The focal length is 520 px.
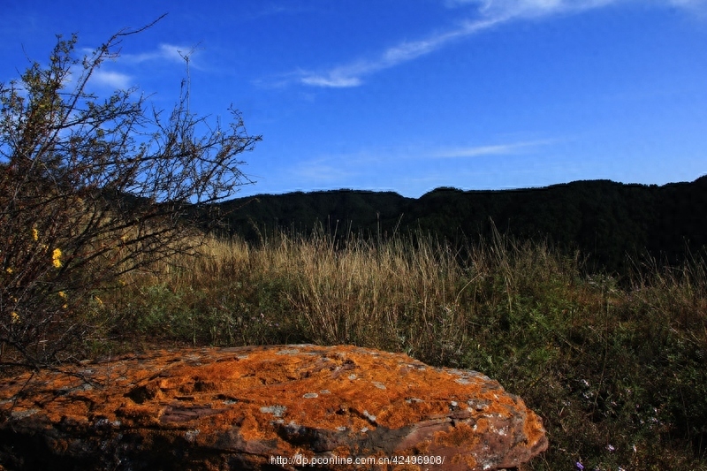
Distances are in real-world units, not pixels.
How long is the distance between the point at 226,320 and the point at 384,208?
59.5 feet

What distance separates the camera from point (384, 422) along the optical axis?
2152mm

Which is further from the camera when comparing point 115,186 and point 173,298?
point 173,298

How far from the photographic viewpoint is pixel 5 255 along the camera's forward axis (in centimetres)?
327

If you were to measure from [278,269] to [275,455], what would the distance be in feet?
17.7

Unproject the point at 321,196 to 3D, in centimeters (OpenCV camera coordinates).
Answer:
(-139, -168, 2231)

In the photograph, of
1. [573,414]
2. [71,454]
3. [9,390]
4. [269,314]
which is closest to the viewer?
[71,454]

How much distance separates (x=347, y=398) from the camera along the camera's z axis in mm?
2289

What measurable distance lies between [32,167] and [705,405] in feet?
16.3

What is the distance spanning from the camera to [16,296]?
10.9ft

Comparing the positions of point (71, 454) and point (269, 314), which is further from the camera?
point (269, 314)

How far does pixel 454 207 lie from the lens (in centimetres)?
1405

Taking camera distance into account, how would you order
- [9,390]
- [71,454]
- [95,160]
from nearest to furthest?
[71,454], [9,390], [95,160]

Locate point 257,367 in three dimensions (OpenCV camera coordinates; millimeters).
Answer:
(-486, 668, 2617)

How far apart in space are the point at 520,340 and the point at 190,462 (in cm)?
339

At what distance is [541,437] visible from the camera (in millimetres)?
2400

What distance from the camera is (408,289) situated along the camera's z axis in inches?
226

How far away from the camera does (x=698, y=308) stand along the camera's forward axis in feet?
17.7

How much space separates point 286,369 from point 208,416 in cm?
51

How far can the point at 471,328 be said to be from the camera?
4.96 metres

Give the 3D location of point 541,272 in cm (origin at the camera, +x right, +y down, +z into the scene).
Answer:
(231, 46, 635)

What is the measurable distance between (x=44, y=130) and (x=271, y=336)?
233 centimetres
